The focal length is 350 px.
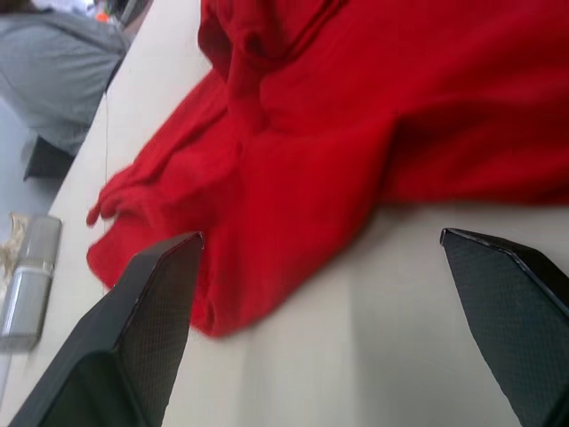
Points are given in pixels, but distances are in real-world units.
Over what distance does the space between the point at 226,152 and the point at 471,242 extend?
135mm

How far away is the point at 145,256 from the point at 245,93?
0.128 metres

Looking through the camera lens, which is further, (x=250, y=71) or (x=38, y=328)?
(x=38, y=328)

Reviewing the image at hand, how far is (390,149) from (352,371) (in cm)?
7.4

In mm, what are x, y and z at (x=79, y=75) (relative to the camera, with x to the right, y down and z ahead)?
(-535, -360, 901)

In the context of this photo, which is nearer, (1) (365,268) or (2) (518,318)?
(2) (518,318)

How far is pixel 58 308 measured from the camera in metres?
0.376

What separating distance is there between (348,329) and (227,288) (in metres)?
0.061

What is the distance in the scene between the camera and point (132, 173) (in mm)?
287

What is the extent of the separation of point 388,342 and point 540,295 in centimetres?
5.5

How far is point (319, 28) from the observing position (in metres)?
0.170

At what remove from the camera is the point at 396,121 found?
0.338 feet

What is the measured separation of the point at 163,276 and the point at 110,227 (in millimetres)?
267

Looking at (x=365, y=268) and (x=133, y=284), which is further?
(x=365, y=268)

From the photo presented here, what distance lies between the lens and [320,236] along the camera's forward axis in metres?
0.122

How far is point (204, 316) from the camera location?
6.74 inches

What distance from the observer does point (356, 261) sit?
12.6 centimetres

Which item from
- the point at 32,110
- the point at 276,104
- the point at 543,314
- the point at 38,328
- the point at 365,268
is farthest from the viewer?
the point at 32,110

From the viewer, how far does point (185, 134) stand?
23.3cm

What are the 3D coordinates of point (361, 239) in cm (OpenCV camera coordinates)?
(2.7, 0.9, 12.5)

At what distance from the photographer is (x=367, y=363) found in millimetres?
113

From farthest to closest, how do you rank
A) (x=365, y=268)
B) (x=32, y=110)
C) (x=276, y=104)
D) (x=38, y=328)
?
1. (x=32, y=110)
2. (x=38, y=328)
3. (x=276, y=104)
4. (x=365, y=268)

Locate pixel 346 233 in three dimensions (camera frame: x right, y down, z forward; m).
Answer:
(0.021, 0.007, 0.117)
